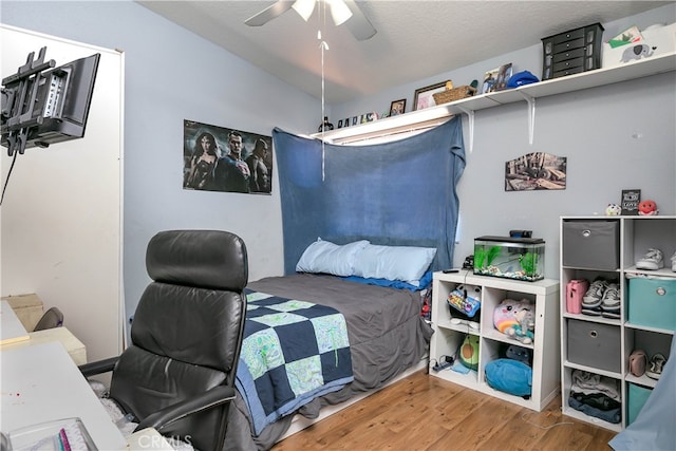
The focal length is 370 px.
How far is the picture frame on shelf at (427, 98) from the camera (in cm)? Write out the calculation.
Edges: (412, 110), (446, 82)
Actual span: about 39.2 cm
Span in the image = sqrt((446 - 412)^2 + (110 - 82)^2) = 44 px
Depth = focal length * actual span / span in the image = 370 * 39.2 / 44 = 329.6 cm
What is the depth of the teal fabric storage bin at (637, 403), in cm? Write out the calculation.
Edges: (637, 384), (627, 425)
Actual span: about 23.0 cm
Span in the image = sqrt((637 - 627)^2 + (425 - 384)^2) = 42 px
Depth = focal length * actual span / span in the image = 370 * 23.0 / 42 = 202.6 cm
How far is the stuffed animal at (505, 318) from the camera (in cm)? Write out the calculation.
Edges: (508, 298), (508, 334)
Actual span: about 24.8 cm
Span in the image = 334 - 298 = 36 px
Depth = focal length * actual span / span in the image = 370 * 24.8 / 36 = 254.9 cm
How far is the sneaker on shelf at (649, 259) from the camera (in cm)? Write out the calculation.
Edges: (635, 263), (663, 263)
Actual span: about 16.1 cm
Span in the image = 663 - 635 = 28 px
Depth = focal length * actual span / span in the image = 370 * 16.1 / 28 = 212.8 cm
